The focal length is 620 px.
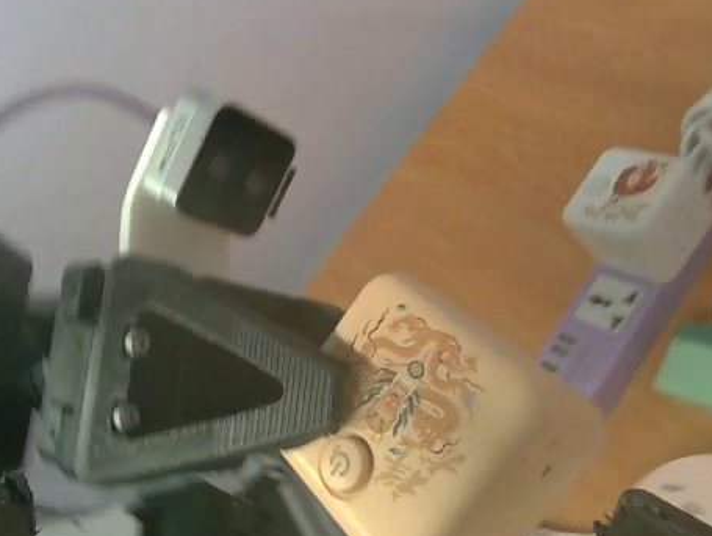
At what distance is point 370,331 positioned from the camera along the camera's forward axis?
151 millimetres

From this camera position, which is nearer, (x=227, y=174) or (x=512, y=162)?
(x=227, y=174)

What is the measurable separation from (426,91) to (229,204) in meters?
0.548

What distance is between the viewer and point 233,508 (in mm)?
455

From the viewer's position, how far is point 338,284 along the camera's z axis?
655mm

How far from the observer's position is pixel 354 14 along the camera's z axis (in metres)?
0.652

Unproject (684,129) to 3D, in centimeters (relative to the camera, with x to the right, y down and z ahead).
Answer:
(22.8, -9.6, 44.7)

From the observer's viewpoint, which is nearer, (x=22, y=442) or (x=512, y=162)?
(x=22, y=442)

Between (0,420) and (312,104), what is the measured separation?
1.601 ft

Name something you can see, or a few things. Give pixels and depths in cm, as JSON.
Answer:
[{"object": "white cube", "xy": [639, 210], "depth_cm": 35.7}]

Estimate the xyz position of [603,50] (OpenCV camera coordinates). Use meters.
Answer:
(0.216, -0.189, 0.564)

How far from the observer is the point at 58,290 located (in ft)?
2.055

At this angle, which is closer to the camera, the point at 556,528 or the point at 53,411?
the point at 53,411

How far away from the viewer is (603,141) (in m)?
0.515

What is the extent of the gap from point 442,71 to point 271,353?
2.071 feet

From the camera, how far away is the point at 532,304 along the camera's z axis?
48.4 cm

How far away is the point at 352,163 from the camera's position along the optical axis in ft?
2.362

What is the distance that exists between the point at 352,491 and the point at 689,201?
0.307m
